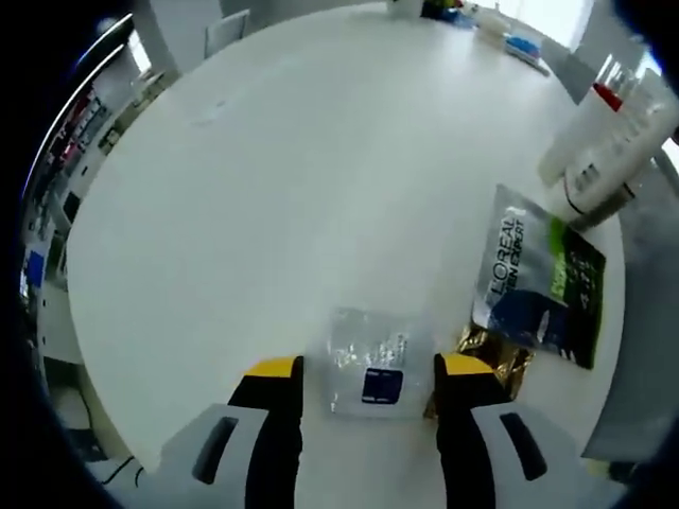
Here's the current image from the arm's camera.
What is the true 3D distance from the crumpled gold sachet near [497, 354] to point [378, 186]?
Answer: 14.5 cm
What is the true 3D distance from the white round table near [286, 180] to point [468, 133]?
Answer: 18.0 cm
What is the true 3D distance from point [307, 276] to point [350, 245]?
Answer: 3.4 cm
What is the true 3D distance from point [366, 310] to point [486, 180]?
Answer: 14.5 cm
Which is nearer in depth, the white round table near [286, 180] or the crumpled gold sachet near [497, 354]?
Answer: the crumpled gold sachet
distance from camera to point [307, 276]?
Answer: 13.9 cm
